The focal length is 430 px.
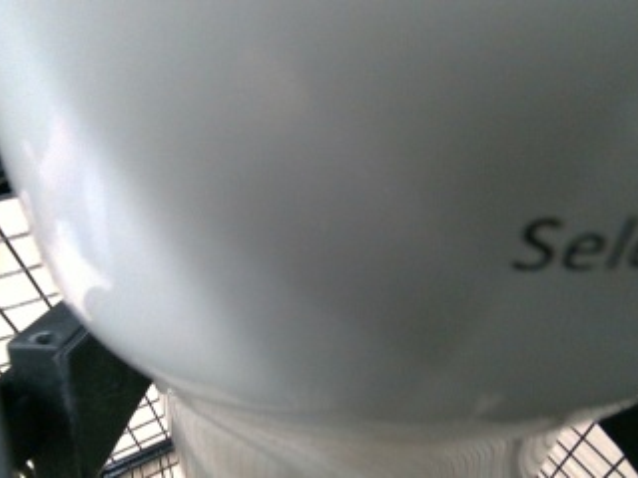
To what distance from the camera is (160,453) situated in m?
0.217

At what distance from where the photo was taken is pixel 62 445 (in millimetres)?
65

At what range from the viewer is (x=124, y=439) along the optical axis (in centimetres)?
22.4

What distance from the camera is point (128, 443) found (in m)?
0.223

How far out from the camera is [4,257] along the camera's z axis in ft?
1.096

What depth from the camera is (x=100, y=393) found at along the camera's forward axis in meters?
0.070

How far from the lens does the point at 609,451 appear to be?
221 millimetres

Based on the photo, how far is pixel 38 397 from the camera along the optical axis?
63 millimetres

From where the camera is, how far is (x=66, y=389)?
0.062 meters
